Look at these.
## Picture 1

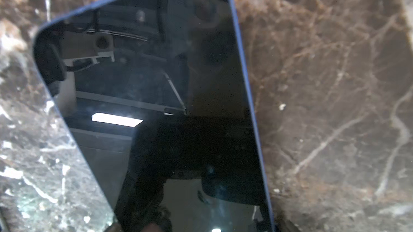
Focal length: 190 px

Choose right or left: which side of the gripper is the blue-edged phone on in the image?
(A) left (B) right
(A) left
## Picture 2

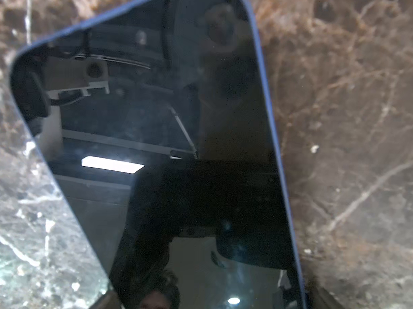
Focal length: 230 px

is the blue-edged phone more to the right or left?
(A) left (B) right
(A) left
